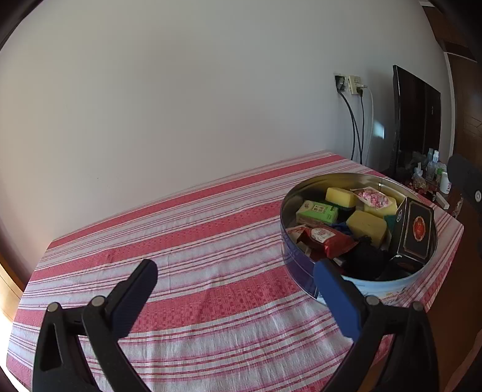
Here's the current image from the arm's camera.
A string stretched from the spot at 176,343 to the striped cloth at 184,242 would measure 206 mm.
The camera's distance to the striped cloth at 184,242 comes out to 356 mm.
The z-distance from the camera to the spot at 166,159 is 526 mm.
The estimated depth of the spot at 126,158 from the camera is 483 mm.
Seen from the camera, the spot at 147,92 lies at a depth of 422 mm.
